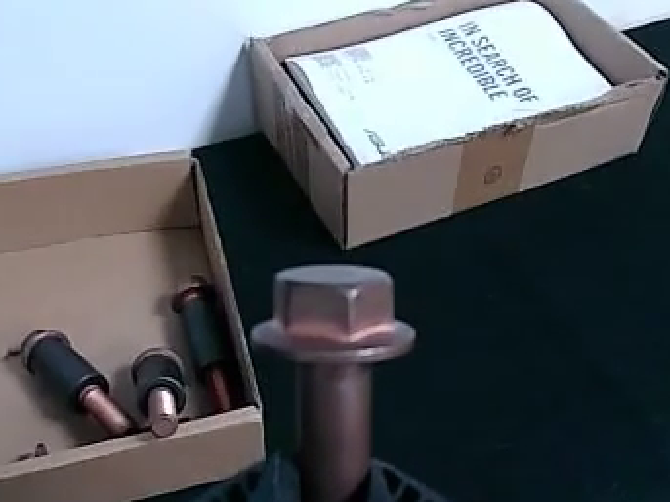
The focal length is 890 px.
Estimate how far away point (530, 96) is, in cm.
42.9
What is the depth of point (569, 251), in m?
0.412
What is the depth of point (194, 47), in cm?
42.6
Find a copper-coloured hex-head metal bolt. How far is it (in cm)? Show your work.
Position in the image: (71, 379)
Endpoints: (61, 400), (95, 368)
Span in the image = √((95 − 61)² + (400 − 368)²) = 47 px
Actual span ≈ 1.7 cm
Distance = focal length × actual span ÷ span in the image = 890 × 1.7 ÷ 47 = 32.2 cm
